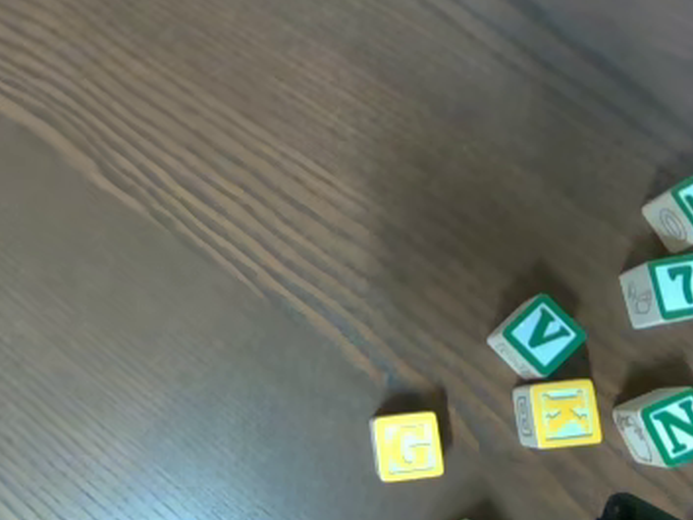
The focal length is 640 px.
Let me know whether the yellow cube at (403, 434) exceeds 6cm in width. no
